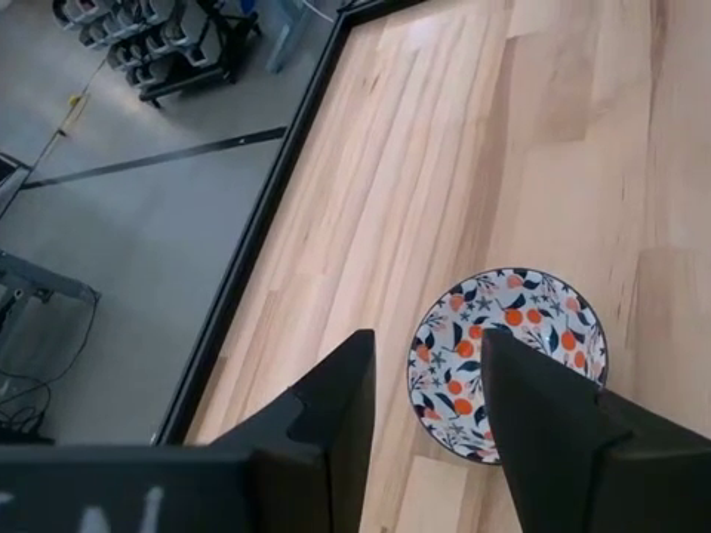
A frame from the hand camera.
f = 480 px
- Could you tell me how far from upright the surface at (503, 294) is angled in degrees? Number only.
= 21
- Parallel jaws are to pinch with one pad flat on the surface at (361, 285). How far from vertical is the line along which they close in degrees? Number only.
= 0
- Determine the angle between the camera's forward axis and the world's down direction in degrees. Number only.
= 46
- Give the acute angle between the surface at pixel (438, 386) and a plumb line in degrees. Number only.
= 25
